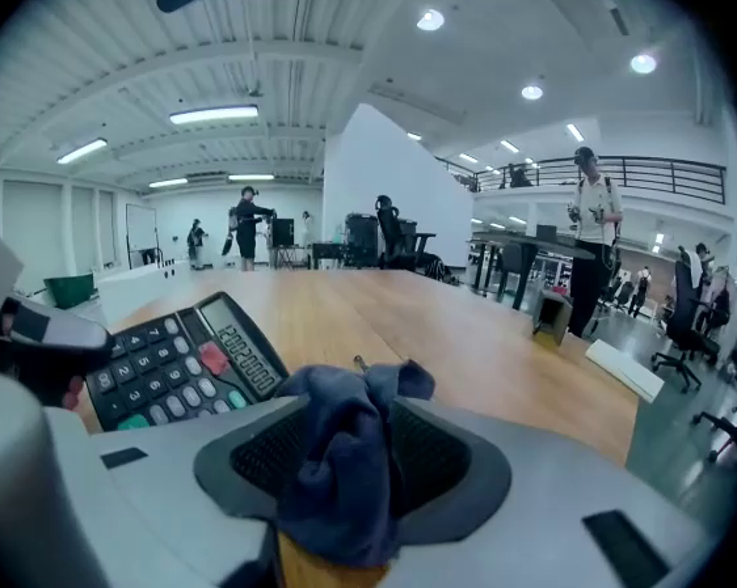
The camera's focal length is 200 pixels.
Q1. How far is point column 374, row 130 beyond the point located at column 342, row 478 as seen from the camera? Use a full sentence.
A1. Taking the point located at column 342, row 478 as the reference, point column 374, row 130 is farther away by 9.9 ft.

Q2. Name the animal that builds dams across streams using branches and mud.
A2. The beaver.

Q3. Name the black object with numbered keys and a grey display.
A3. It is a calculator.

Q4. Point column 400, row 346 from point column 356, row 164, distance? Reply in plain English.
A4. Straight-line distance, point column 400, row 346 to point column 356, row 164: 11.8 ft.

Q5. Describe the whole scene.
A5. A wide-angle view looks across a wooden table in a large, bright indoor space, with a gripper and a bunched dark blue cloth in the foreground and a calculator at the left. People stand and sit around the room among black office chairs and desks. Ceiling lights shine overhead, and a railed balcony runs along the upper right.

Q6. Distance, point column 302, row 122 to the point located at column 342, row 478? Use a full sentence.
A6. Between point column 302, row 122 and the point located at column 342, row 478, the distance is 13.0 ft.

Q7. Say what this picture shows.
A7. A gripper holds a dark blue cloth over a wooden table with a calculator on it, in a large bright room with several people.

